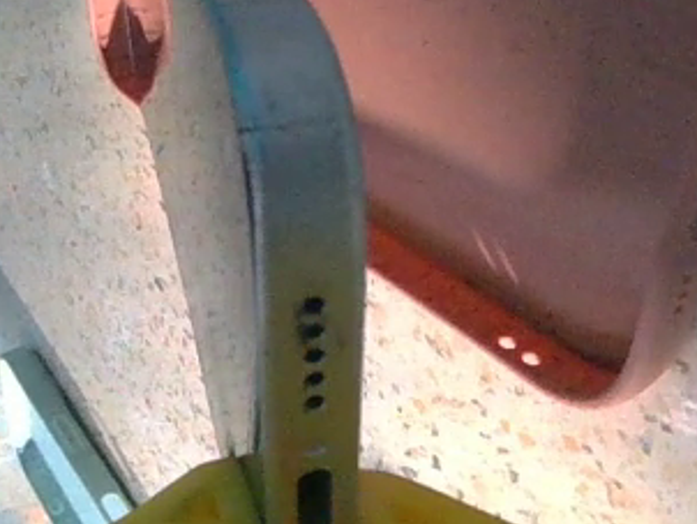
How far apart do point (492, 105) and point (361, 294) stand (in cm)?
6.9

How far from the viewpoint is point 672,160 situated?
4.23 inches

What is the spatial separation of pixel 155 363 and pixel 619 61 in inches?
7.40

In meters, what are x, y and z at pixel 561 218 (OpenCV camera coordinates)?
(0.029, -0.006, 0.124)

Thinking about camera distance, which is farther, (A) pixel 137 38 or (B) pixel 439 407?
(A) pixel 137 38

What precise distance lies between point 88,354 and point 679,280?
242 mm

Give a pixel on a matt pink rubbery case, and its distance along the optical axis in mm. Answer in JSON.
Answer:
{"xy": [534, 15], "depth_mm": 114}

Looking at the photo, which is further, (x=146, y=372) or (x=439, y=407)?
(x=146, y=372)

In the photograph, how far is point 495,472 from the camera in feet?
0.521

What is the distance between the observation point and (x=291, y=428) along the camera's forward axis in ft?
0.230

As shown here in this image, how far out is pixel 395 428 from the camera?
178 millimetres

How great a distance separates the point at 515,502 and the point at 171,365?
126 mm

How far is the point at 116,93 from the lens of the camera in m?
0.229

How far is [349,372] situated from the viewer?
6.8 cm

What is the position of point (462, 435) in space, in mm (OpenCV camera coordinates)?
(20, 30, 162)

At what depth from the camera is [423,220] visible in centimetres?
14.6

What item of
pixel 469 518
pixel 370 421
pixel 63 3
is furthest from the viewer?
pixel 63 3

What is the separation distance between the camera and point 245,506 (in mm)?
85
